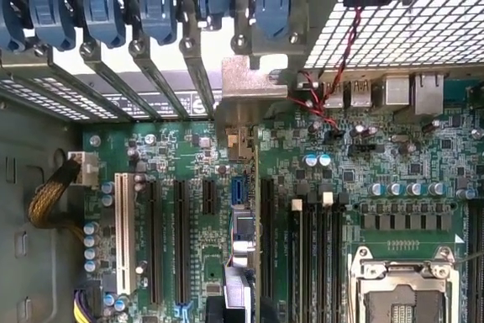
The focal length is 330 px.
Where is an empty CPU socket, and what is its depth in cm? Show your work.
Location: (403, 307)
Endpoints: (350, 299), (458, 312)
Apparent span = √((458 - 350)² + (312 - 299)²) = 109 px
Actual span ≈ 7.5 cm
Depth = focal length · actual span / apparent span = 330 · 7.5 / 109 = 22.7 cm
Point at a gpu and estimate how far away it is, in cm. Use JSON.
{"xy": [236, 286], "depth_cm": 15.0}
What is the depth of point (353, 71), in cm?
19.6
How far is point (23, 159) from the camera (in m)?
0.189
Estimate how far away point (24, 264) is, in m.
0.190
